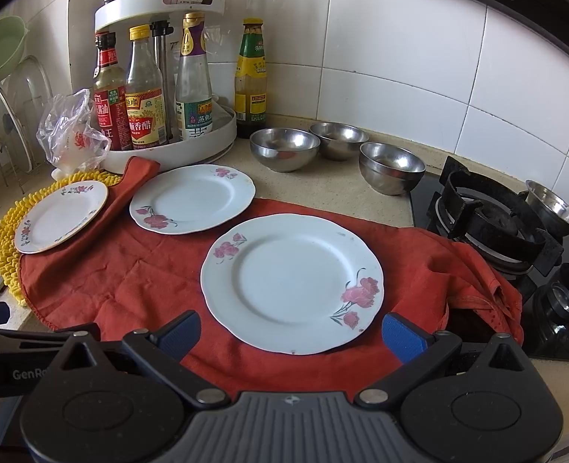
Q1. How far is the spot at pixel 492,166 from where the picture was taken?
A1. approx. 51.1 centimetres

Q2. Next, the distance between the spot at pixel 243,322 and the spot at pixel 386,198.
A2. approx. 31.3 centimetres

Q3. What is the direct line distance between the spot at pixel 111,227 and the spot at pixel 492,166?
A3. approx. 76.8 centimetres

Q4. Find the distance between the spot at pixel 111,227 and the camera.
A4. approx. 32.4 centimetres

